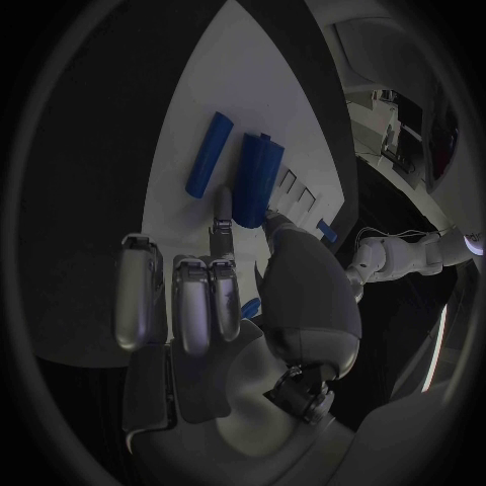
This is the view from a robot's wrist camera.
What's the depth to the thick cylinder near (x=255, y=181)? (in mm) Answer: 100
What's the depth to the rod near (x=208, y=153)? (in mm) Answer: 82
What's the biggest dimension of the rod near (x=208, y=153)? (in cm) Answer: 5.0
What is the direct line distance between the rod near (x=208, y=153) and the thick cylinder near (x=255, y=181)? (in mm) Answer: 39
